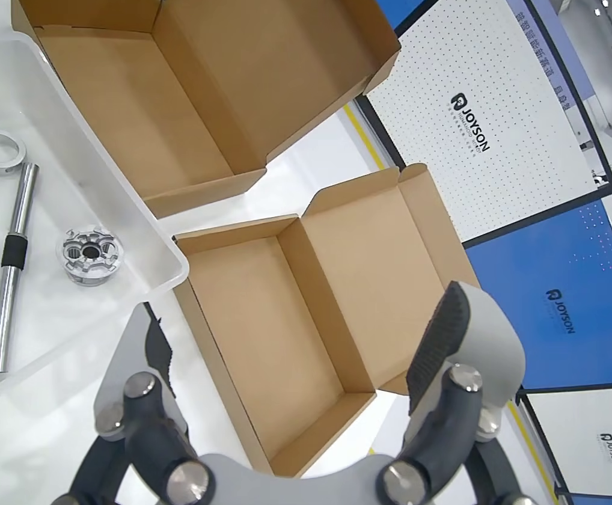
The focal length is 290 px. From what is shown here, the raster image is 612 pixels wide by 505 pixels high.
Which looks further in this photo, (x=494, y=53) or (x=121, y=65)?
(x=494, y=53)

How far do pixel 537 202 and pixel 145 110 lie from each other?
2.035m

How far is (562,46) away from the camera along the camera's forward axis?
143.2 cm

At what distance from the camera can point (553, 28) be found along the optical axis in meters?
1.418

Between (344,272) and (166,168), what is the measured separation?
0.301m

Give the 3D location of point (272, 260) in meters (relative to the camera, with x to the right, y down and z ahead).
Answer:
(-0.055, 0.016, 0.473)

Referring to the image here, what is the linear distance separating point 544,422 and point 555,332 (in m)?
0.756

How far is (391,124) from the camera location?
1.897 m

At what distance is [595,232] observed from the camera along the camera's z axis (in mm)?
1538

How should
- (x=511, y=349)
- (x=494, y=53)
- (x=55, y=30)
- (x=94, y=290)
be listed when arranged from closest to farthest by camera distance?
1. (x=511, y=349)
2. (x=94, y=290)
3. (x=55, y=30)
4. (x=494, y=53)

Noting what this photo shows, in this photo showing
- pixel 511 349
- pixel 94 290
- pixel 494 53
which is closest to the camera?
pixel 511 349

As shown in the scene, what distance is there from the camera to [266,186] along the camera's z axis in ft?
1.741

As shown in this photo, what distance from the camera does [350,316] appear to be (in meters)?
0.446

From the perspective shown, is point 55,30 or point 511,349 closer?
point 511,349

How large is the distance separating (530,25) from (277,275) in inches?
77.29

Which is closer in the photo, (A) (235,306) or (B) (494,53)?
(A) (235,306)

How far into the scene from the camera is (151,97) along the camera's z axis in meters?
0.429

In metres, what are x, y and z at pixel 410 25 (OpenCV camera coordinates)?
(0.607, -1.312, 1.652)

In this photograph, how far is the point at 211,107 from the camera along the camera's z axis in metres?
0.465

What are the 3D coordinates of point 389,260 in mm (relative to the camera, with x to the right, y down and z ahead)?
(141, 17, 482)

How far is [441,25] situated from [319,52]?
1701 mm

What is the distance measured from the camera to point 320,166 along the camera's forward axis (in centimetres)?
66.9

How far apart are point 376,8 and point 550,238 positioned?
1968mm
